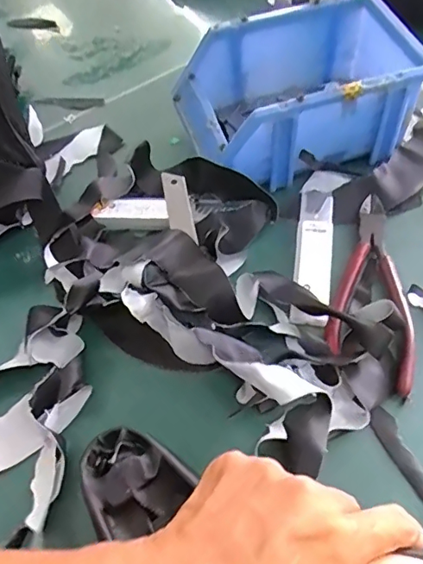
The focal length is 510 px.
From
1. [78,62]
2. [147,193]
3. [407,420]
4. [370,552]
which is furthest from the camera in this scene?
[78,62]

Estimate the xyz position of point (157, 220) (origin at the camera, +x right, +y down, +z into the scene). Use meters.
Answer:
(-0.042, -0.047, 0.393)

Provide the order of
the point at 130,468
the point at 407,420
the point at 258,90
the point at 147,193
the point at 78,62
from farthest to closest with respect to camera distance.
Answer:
the point at 78,62, the point at 258,90, the point at 147,193, the point at 407,420, the point at 130,468

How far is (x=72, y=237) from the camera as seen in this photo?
39.7 centimetres

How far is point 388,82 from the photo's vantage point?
37.0 centimetres

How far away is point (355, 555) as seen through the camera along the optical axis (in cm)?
18.4

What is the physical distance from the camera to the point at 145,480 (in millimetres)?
252

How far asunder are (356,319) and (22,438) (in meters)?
0.22

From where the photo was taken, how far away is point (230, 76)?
0.45 meters

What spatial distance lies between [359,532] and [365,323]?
0.14m

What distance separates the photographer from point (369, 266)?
0.37m

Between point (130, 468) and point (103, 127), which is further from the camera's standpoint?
point (103, 127)

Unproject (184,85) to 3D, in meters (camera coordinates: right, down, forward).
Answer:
(-0.023, -0.168, 0.446)

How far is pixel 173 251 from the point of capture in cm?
35.7

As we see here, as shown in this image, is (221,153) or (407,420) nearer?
(407,420)

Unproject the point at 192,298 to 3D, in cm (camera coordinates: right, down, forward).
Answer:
(-1.3, 1.2, 34.5)

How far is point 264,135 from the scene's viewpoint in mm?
373

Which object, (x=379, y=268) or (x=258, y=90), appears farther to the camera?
(x=258, y=90)

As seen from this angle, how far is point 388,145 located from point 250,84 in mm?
137

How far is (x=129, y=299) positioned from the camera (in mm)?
335

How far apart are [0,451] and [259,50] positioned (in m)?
0.38

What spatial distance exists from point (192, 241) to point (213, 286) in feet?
0.14

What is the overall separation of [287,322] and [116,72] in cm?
34.5
